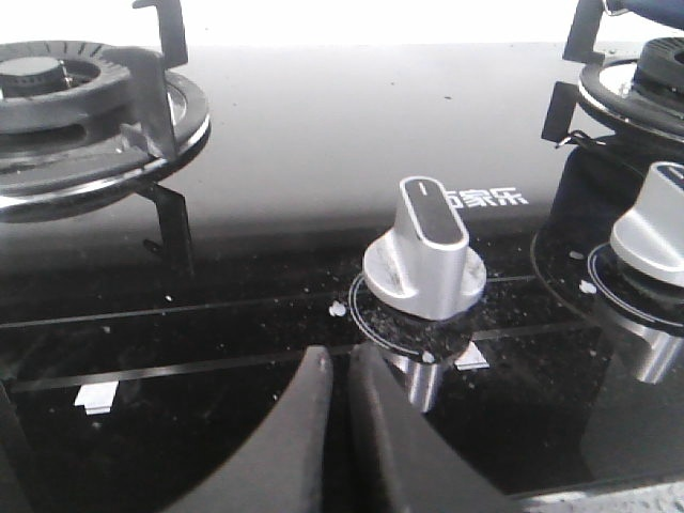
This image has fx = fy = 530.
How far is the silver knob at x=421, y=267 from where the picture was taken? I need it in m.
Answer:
Approx. 0.162 metres.
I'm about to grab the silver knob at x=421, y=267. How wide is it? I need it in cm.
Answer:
Approx. 3.7 centimetres.
